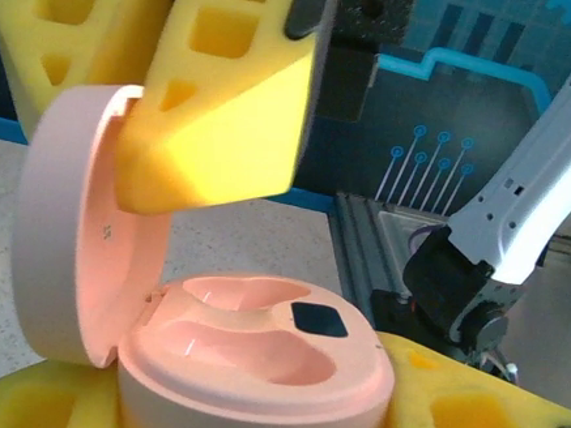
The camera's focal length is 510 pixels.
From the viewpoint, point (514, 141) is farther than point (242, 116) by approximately 25.9 inches.
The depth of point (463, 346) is 17.4 inches.
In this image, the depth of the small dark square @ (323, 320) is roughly 3.1 inches.
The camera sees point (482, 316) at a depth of 16.5 inches.
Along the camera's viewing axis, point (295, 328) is 2.9 inches out.
